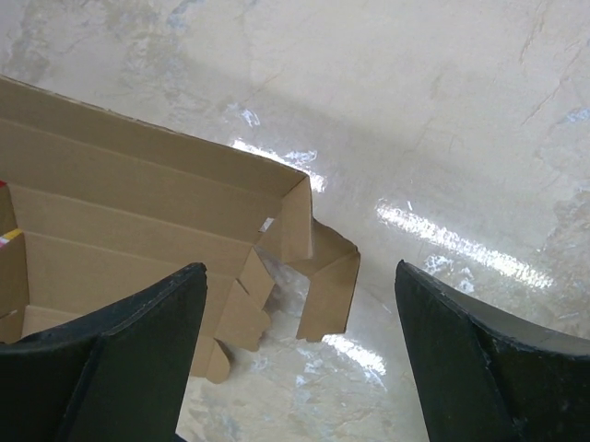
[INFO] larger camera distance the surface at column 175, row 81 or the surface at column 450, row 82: the surface at column 175, row 81
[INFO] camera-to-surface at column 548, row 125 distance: 0.316 meters
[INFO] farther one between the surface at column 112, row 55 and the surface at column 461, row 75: the surface at column 112, row 55
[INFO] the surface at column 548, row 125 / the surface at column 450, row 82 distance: 0.093 meters
